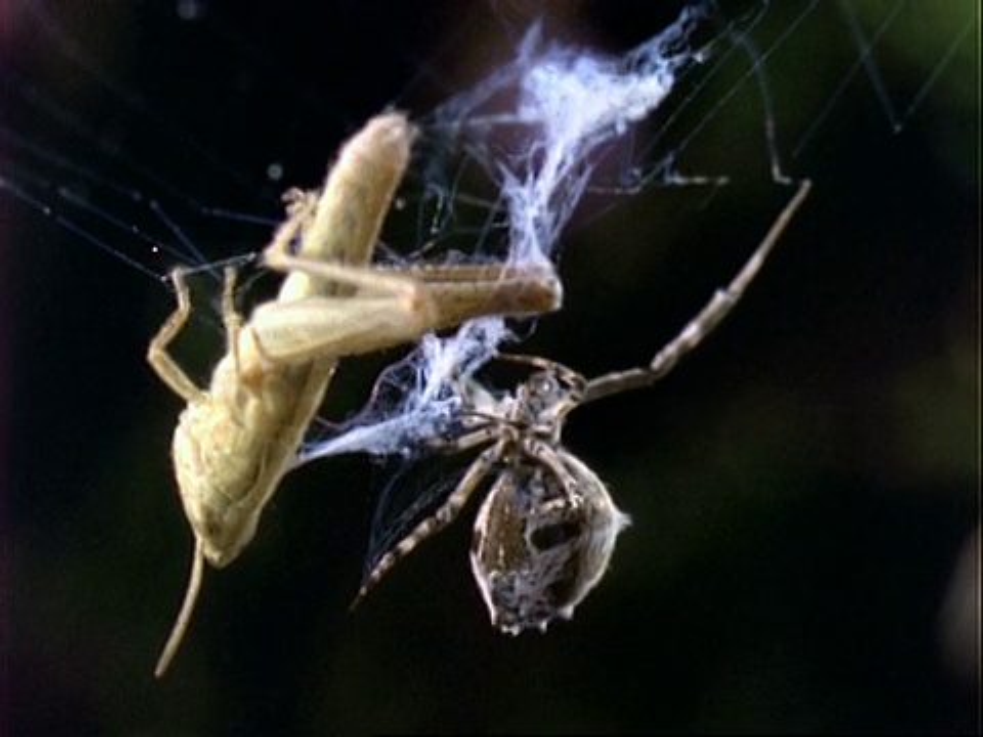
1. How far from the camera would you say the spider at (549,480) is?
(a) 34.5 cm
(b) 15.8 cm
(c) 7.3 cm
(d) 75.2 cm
b
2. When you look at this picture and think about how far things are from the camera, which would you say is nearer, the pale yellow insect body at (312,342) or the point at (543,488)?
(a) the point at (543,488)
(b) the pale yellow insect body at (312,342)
b
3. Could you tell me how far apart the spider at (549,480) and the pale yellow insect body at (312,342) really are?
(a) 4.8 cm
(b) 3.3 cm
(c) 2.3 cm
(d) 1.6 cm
b
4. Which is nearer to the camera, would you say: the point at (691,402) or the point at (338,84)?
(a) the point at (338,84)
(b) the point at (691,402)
a
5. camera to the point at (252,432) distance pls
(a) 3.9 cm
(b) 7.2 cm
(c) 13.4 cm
c
